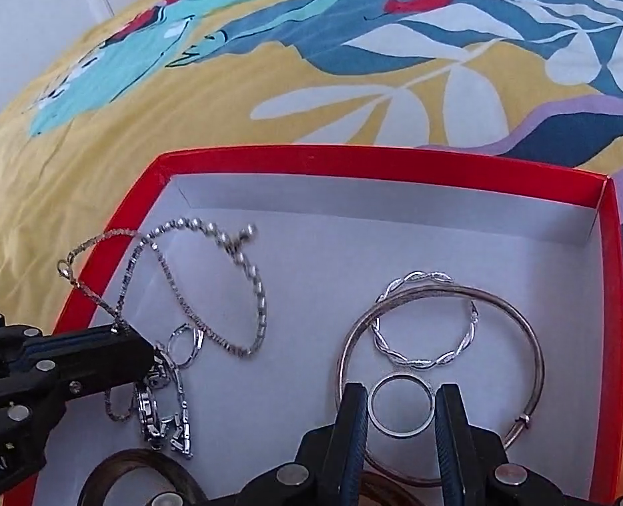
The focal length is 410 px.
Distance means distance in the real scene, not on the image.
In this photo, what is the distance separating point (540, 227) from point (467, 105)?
93 millimetres

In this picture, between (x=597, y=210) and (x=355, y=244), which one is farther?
(x=355, y=244)

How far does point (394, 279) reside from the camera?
6.05 inches

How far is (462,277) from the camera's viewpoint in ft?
0.472

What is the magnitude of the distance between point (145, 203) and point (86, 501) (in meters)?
0.140

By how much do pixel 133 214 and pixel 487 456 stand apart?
181 mm

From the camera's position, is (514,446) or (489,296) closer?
(514,446)

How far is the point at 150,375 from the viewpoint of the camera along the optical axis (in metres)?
0.162

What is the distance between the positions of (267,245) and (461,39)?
18.9cm

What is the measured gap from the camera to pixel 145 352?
0.498ft

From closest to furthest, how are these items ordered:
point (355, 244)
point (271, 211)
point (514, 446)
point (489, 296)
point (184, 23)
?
point (514, 446), point (489, 296), point (355, 244), point (271, 211), point (184, 23)

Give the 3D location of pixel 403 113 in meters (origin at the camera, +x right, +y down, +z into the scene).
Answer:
(0.046, -0.076, 0.209)

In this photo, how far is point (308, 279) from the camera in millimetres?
168

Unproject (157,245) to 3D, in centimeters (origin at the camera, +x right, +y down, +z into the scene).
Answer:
(-8.1, -0.5, 20.3)

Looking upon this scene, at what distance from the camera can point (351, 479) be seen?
0.251 ft

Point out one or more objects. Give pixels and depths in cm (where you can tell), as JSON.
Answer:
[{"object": "small ring", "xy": [400, 432]}, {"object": "red box", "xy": [392, 161], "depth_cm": 14.7}, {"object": "bed cover", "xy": [97, 159], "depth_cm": 31.6}]

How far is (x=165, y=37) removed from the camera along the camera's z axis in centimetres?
49.1

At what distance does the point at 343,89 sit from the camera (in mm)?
239
